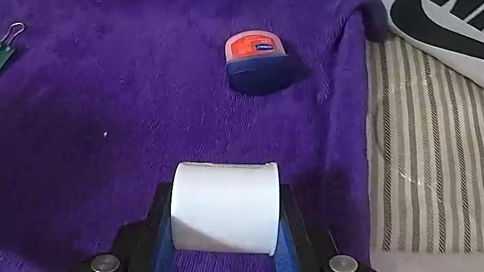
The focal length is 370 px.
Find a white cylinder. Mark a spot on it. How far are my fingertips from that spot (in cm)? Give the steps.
Where the fingertips would meet: at (227, 201), depth ≈ 12.9 cm
White cylinder: at (224, 208), depth ≈ 10.2 cm
Forward = object depth − fingertip depth = 10.2 − 12.9 = -2.7 cm
Right of the fingertips ≈ -0.1 cm
Down from the fingertips ≈ -0.6 cm
Total distance = √(forward² + right² + down²) = √((-2.7)² + (-0.1)² + (-0.6)²) = 2.8 cm
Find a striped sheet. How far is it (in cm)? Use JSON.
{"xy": [464, 175], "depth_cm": 17.1}
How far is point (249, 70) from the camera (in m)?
0.19
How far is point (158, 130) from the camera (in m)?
0.20
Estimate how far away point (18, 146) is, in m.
0.20
